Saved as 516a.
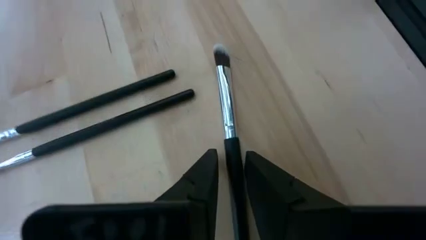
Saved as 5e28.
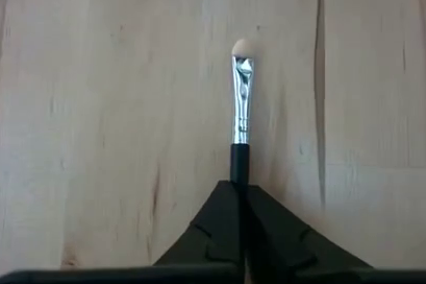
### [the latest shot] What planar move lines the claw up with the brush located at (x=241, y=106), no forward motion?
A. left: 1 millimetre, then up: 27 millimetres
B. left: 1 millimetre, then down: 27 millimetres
A

